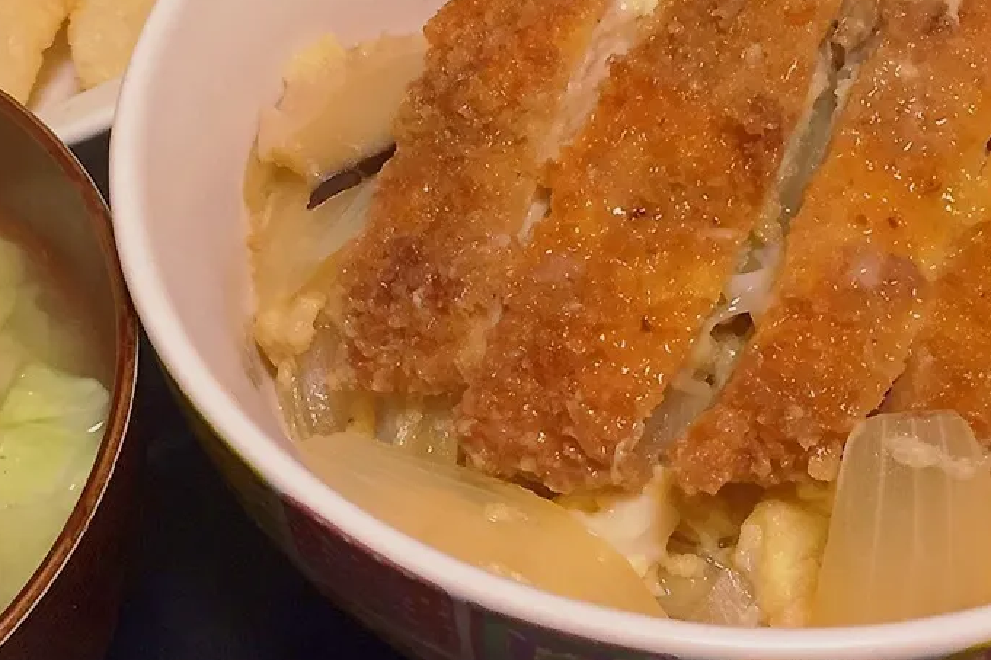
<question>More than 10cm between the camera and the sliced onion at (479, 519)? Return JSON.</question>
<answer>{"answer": true}</answer>
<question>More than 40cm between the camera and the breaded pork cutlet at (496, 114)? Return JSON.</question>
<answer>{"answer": false}</answer>
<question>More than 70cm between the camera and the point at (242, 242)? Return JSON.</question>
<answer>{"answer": false}</answer>
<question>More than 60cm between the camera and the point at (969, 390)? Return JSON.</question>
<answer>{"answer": false}</answer>
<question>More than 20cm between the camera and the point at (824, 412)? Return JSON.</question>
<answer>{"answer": true}</answer>
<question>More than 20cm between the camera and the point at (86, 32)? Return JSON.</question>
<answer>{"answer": true}</answer>
